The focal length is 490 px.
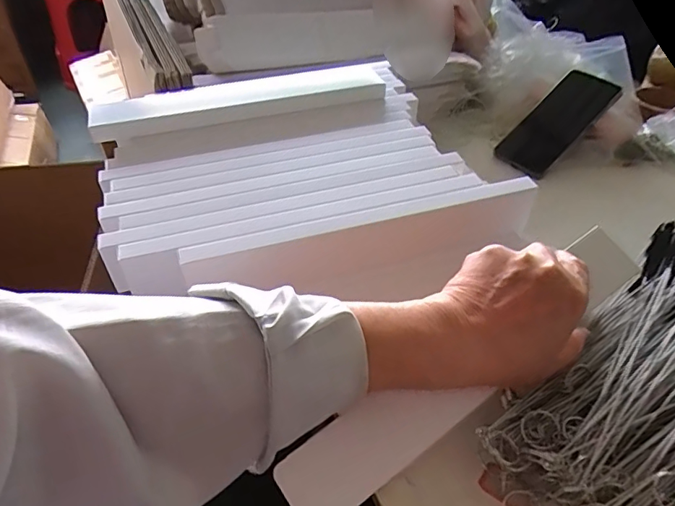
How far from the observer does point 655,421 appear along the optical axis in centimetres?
32.5

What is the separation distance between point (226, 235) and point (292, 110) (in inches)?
7.38

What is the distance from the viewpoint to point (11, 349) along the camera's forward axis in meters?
0.204

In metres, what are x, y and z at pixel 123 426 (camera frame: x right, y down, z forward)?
(-0.106, 0.086, 0.244)

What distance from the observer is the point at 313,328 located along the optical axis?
0.277 meters

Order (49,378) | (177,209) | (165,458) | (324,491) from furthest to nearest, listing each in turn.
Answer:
(177,209), (324,491), (165,458), (49,378)

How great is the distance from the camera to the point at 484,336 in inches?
12.25

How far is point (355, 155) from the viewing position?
462 mm

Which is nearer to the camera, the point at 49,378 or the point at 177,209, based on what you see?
the point at 49,378

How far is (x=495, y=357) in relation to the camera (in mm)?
312

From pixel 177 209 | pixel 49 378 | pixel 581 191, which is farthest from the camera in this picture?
pixel 581 191

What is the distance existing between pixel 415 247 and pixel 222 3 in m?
0.588

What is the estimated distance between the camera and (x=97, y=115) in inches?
18.26

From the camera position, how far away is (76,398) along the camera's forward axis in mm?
225

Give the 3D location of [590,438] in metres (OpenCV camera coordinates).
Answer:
(0.164, 0.120, 0.318)

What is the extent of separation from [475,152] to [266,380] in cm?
48.0

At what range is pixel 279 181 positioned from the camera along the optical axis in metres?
0.436

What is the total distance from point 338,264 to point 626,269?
24.3 cm

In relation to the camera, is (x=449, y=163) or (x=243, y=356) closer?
(x=243, y=356)

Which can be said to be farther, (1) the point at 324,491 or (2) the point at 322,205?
(2) the point at 322,205

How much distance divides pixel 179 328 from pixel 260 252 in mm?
134

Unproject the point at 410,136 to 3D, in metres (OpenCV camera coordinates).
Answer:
(0.072, -0.115, 0.486)

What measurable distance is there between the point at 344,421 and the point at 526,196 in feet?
0.827
